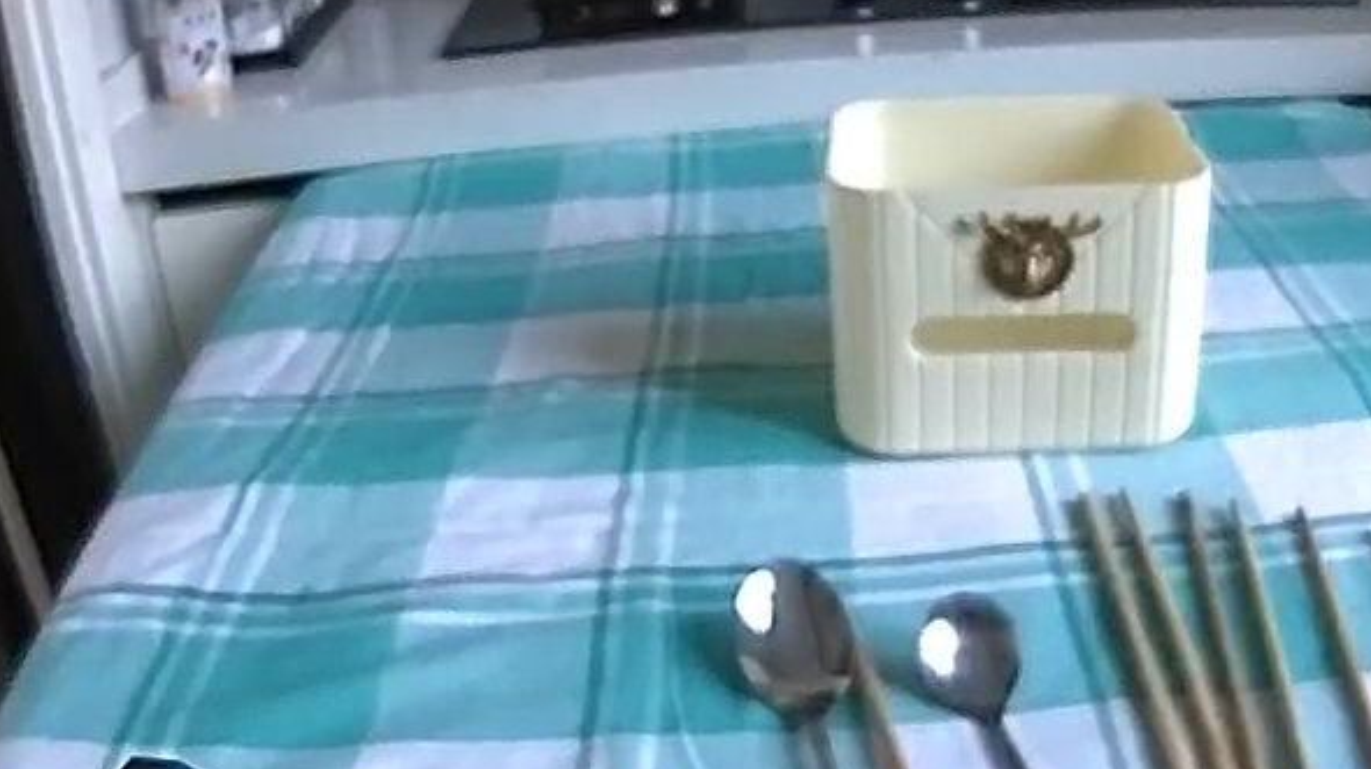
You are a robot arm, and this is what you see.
Q1. Would turning the camera left swing it away from or toward the cream utensil holder at x=1011, y=249?
A1. Away from.

Q2. Of two statements, 'the cream utensil holder at x=1011, y=249 is left of the centre' and 'the cream utensil holder at x=1011, y=249 is right of the centre', which is true, the first or the second?
A2. The second.

